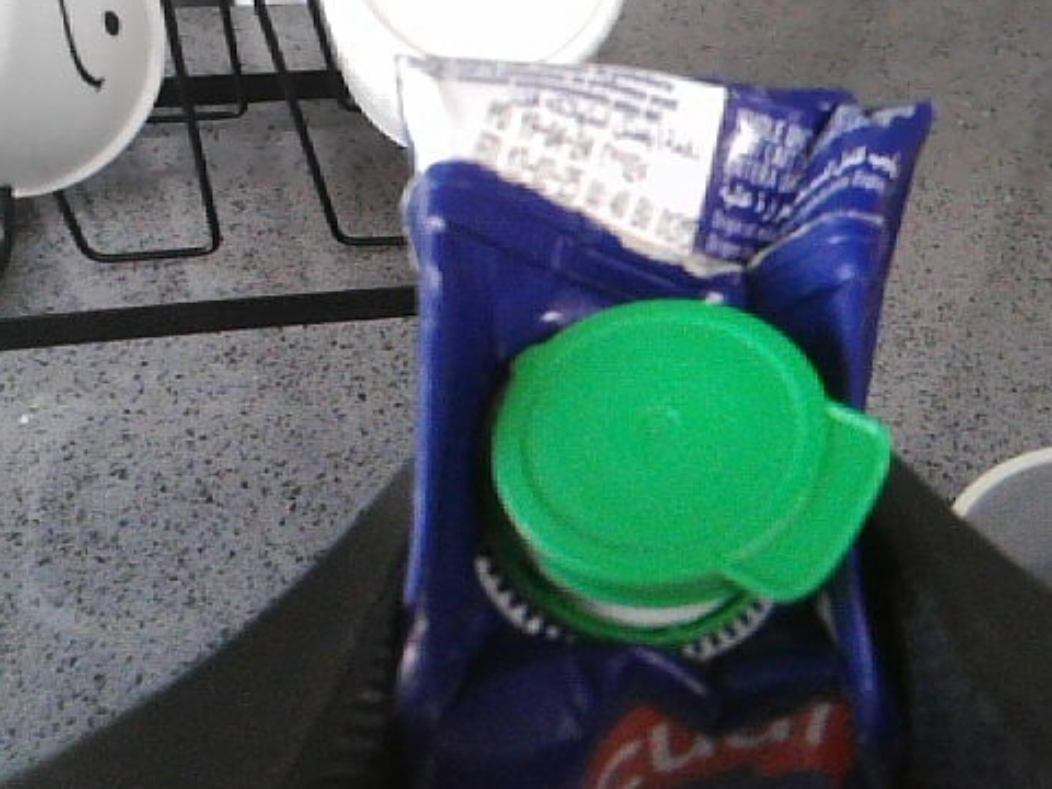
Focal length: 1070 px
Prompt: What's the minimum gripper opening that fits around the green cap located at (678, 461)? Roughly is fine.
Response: I'd say 3 cm.

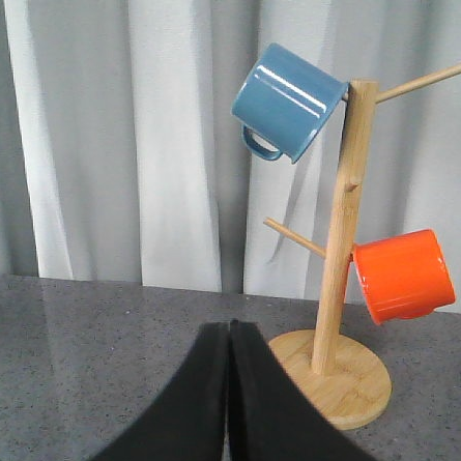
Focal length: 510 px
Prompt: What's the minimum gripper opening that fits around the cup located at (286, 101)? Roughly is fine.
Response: I'd say 7 cm.

